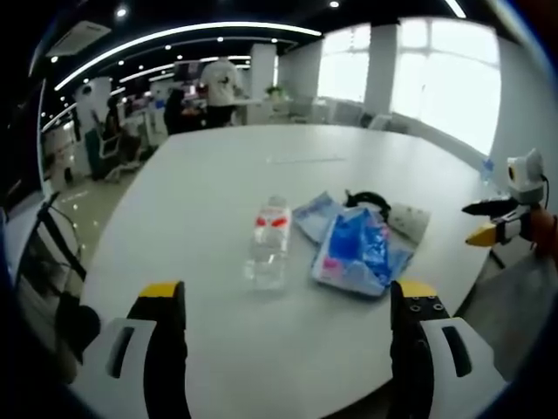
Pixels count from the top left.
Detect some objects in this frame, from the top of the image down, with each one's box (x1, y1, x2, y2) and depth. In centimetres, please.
green potted plant: [265, 86, 285, 101], 290.0 cm
black cable: [344, 189, 391, 222], 39.9 cm
clear plastic bottle: [246, 196, 292, 290], 26.8 cm
blue plastic package: [311, 208, 412, 296], 22.4 cm

